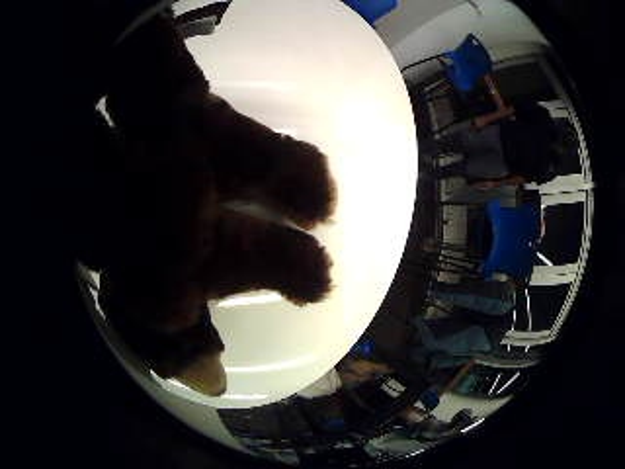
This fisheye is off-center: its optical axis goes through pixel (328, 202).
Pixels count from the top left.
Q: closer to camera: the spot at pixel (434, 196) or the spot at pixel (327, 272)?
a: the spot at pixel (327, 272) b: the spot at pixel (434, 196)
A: a
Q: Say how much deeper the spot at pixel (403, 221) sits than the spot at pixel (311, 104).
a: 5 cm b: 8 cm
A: a
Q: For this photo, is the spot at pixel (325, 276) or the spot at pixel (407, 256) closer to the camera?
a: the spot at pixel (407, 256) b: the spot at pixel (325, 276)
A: b
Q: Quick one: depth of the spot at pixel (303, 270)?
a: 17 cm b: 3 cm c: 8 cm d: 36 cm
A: c
